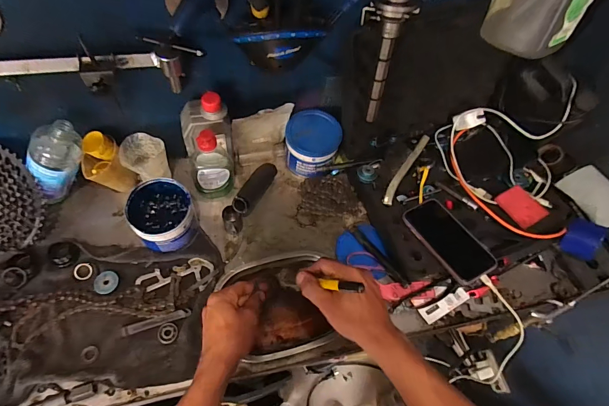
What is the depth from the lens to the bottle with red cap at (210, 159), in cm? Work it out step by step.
Edge pixels: (209, 128), (212, 198)
Actual span parallel to the image plane ≈ 12.3 cm
Span in the image = √((212 - 209)² + (198 - 128)²) = 70 px
Focal length ≈ 360 px
Distance = focal length × actual span / span in the image = 360 × 12.3 / 70 = 63.3 cm
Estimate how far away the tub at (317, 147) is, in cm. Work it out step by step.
Edge pixels: (312, 109), (312, 177)
Actual span parallel to the image plane ≈ 13.2 cm
Span in the image = 177 - 109 = 68 px
Distance = focal length × actual span / span in the image = 360 × 13.2 / 68 = 69.9 cm
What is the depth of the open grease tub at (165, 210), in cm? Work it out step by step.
Edge pixels: (162, 178), (162, 252)
Actual span parallel to the image plane ≈ 12.6 cm
Span in the image = 252 - 178 = 74 px
Distance = focal length × actual span / span in the image = 360 × 12.6 / 74 = 61.3 cm
